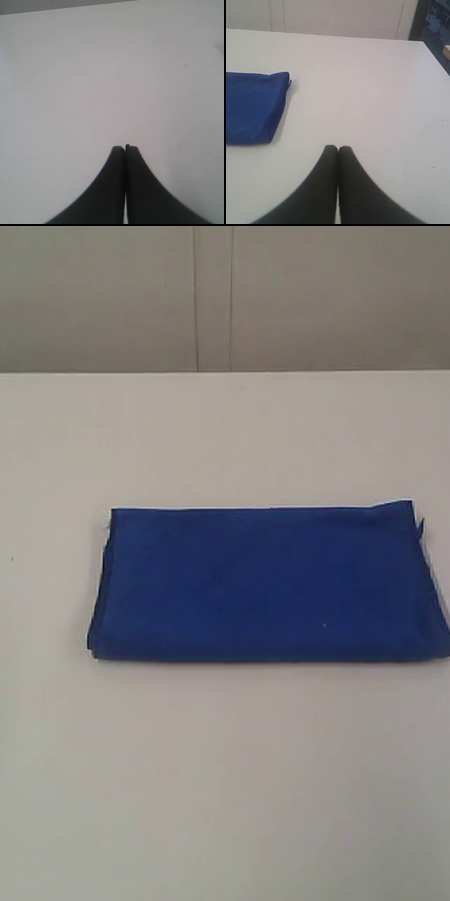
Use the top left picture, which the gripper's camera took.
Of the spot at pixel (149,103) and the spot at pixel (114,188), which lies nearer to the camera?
spot at pixel (114,188)
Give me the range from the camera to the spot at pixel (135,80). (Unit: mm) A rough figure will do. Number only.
377
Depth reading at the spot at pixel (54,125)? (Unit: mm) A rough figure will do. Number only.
321
